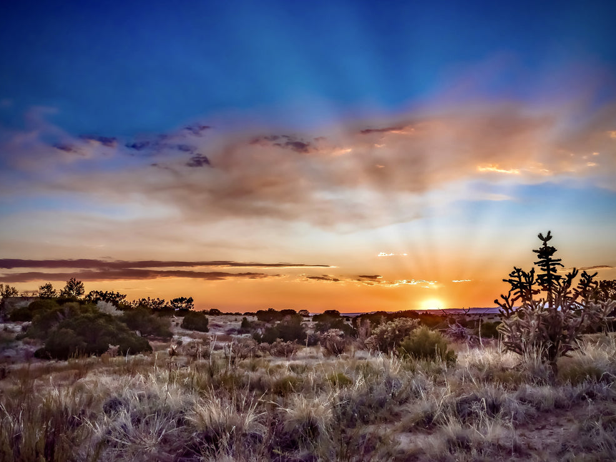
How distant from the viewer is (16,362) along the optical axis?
15706 mm

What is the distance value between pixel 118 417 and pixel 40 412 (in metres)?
1.04

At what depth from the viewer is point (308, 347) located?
21.5 m

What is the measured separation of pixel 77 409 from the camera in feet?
21.8

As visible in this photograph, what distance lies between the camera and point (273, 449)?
548 centimetres

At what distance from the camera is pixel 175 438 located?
6.07 metres

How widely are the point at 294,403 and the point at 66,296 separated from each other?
39.6 meters

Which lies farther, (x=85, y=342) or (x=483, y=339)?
(x=483, y=339)

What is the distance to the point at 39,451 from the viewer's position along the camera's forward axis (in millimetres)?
4728

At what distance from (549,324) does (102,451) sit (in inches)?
347

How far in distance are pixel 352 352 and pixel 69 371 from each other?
336 inches

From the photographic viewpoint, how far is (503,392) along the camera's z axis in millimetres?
7330

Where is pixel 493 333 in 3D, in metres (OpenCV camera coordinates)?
(10.77, 5.95, 24.73)

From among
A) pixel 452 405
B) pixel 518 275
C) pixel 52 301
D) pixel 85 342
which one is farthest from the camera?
pixel 52 301

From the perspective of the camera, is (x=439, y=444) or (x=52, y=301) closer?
(x=439, y=444)

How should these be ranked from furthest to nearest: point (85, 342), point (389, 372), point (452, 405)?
point (85, 342) → point (389, 372) → point (452, 405)

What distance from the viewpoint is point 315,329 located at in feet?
104

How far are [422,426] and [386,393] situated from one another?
1.43 metres

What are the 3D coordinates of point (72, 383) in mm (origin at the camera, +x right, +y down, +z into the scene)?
(-5374, 3466, 9618)

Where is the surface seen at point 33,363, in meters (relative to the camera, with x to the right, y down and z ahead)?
(-10.13, 4.87, 15.56)

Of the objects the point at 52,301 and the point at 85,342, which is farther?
the point at 52,301

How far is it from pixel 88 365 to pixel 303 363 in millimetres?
6397

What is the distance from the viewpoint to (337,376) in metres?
8.86
